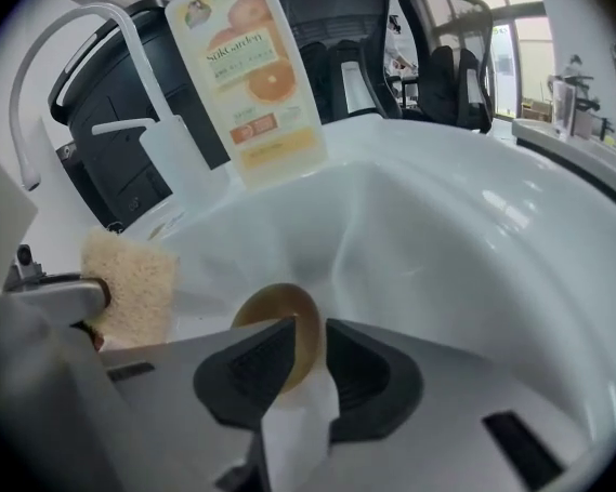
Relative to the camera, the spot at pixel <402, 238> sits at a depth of 9.9 cm.
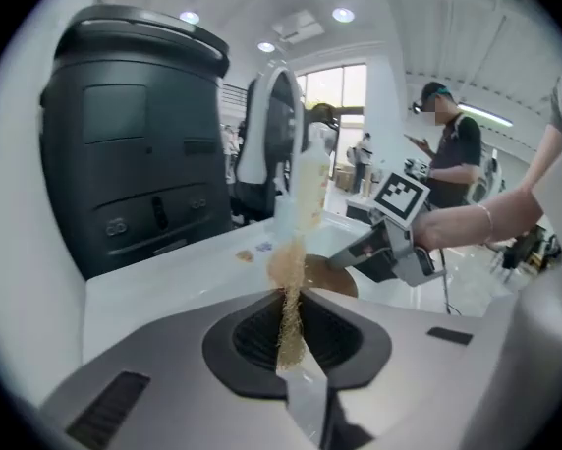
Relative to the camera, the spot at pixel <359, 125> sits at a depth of 375.6 cm.
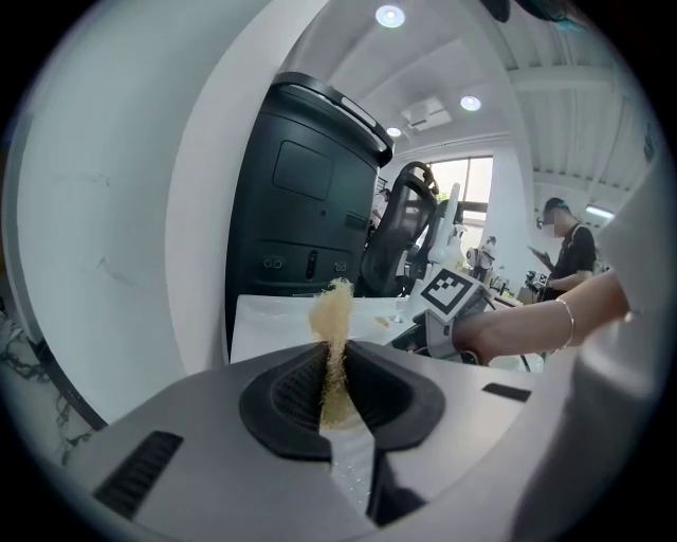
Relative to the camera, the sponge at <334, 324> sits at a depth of 10.5 cm.
